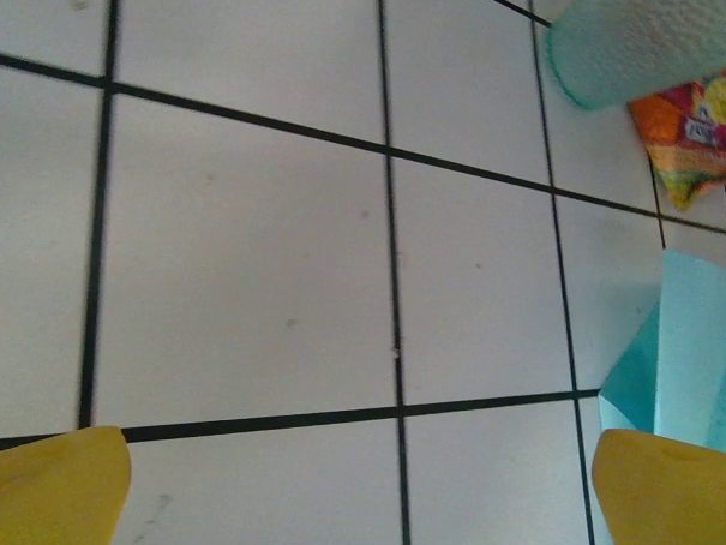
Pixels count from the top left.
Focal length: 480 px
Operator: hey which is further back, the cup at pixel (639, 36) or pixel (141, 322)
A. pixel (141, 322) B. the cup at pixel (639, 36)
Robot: B
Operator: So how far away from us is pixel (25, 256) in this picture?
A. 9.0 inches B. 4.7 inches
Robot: B
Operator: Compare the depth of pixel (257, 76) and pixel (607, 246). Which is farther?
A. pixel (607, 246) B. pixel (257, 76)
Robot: A
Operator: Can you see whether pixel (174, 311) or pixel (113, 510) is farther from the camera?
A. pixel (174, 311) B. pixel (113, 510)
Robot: A
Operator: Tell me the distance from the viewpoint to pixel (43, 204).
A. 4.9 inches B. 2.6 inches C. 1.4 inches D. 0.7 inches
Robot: A
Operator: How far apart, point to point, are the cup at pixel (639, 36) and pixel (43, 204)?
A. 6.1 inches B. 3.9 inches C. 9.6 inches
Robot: C
